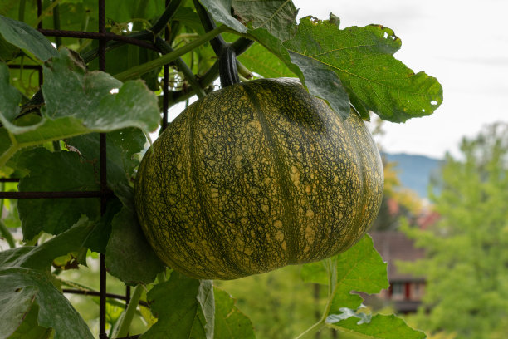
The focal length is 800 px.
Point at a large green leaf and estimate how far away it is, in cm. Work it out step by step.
Position in the image: (363, 67)
Opposite edges: (297, 32), (437, 107)
Size in pixels = sqrt((437 - 297)**2 + (107 - 32)**2) = 159 px
Actual size ~ 17.2 cm
Depth = focal length * actual size / size in pixels = 800 * 17.2 / 159 = 86.5 cm
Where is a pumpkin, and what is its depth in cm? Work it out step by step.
Position in the image: (256, 181)
Opposite edges: (137, 206), (379, 158)
Size in pixels = sqrt((379 - 137)**2 + (206 - 158)**2) = 247 px
Actual size ~ 26.3 cm
Depth = focal length * actual size / size in pixels = 800 * 26.3 / 247 = 85.2 cm
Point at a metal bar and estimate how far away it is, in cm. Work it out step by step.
Position in the image: (97, 36)
Opposite edges: (38, 30), (156, 47)
Size in pixels = sqrt((156 - 38)**2 + (47 - 30)**2) = 119 px
Actual size ~ 12.4 cm
Depth = focal length * actual size / size in pixels = 800 * 12.4 / 119 = 83.4 cm
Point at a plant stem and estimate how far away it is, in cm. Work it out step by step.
Position in the image: (169, 56)
Opposite edges: (118, 79), (229, 28)
Size in pixels = sqrt((229 - 118)**2 + (79 - 28)**2) = 122 px
Actual size ~ 13.5 cm
Depth = focal length * actual size / size in pixels = 800 * 13.5 / 122 = 88.5 cm
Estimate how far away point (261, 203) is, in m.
0.822
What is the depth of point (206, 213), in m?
0.833
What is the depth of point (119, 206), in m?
0.908
